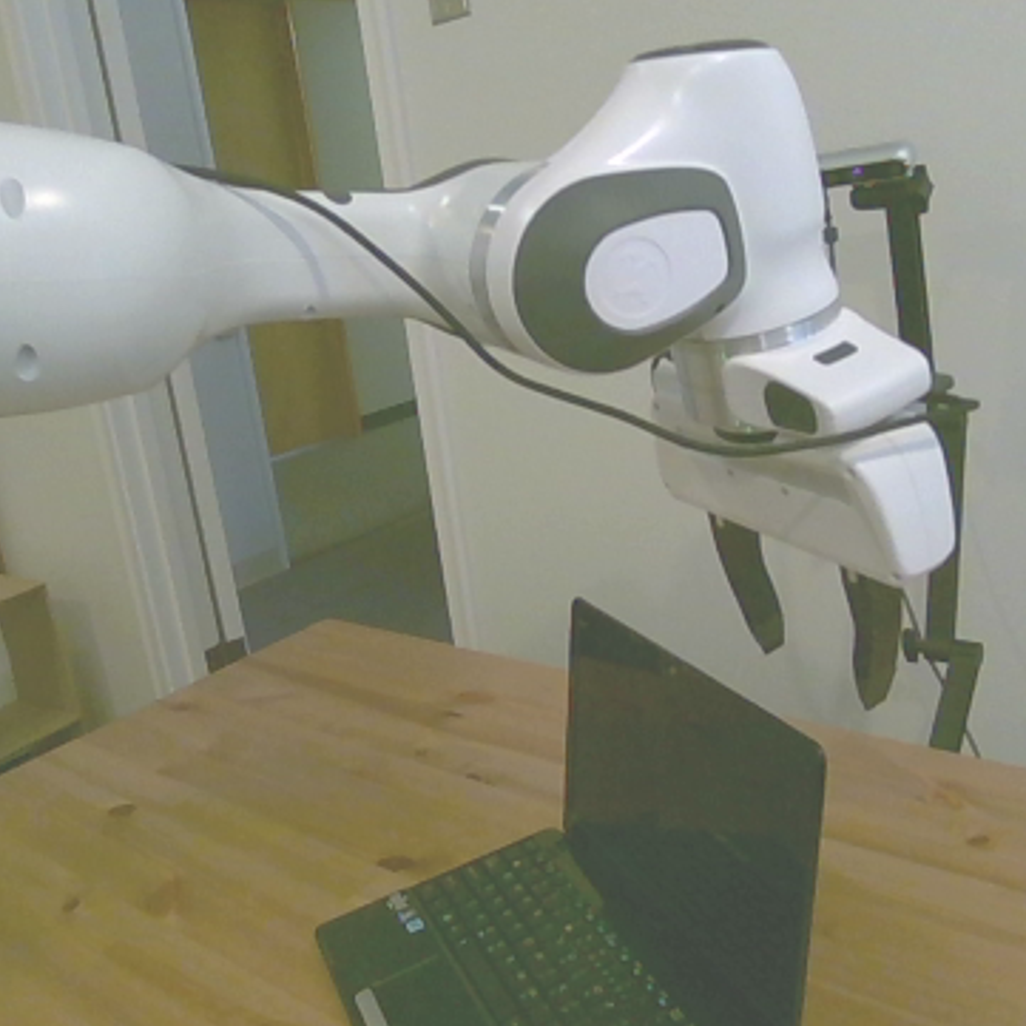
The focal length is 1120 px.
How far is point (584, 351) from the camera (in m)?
0.49
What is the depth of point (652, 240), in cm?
47.6
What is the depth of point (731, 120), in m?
0.49
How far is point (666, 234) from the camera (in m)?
0.48
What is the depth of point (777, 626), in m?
0.68
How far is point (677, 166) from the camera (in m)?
0.49
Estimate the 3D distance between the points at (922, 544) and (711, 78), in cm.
23.1
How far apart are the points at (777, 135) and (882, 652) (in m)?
0.27
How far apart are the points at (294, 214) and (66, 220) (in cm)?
16.1
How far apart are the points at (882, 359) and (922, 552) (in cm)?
9.1
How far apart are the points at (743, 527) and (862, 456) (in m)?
0.15
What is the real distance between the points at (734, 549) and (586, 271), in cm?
25.1
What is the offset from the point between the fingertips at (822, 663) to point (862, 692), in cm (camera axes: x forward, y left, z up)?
-4.3, -0.9, -0.9
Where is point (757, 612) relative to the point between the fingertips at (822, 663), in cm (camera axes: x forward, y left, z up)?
2.2, 3.3, 2.7
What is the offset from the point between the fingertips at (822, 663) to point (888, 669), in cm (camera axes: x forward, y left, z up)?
-4.7, -2.1, 0.4
